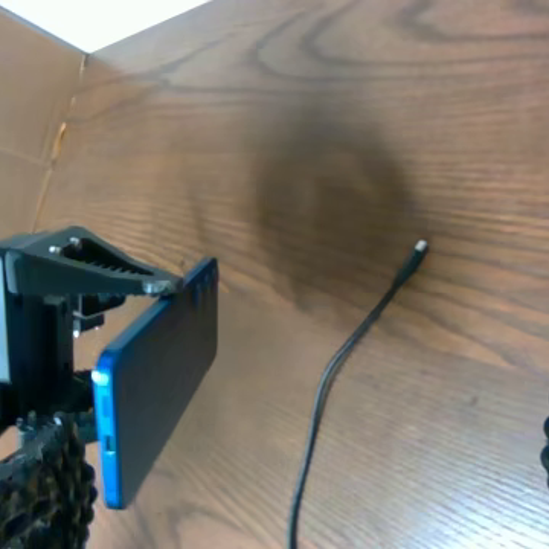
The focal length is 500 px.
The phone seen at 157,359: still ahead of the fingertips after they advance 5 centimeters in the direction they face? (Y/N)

Y.

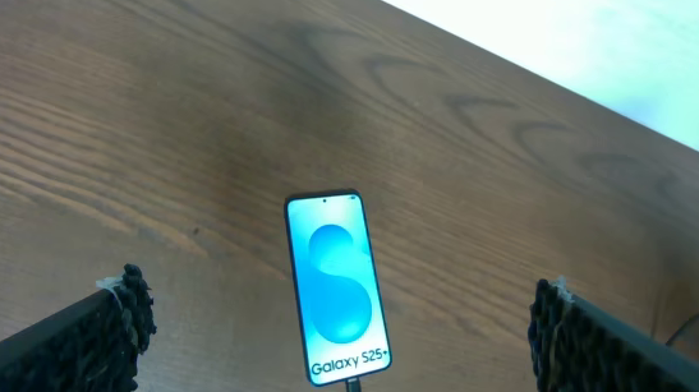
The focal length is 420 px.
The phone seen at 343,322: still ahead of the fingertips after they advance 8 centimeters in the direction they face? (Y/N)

Y.

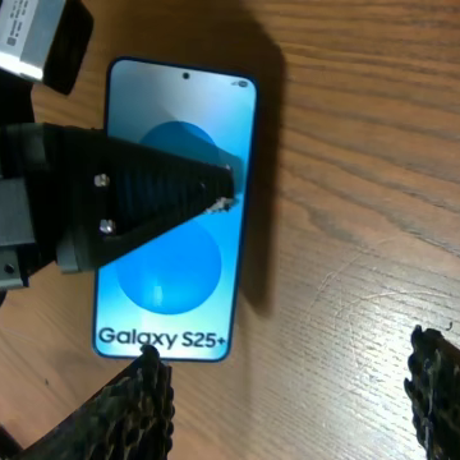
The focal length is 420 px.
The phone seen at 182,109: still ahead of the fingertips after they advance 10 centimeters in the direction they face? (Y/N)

Y.

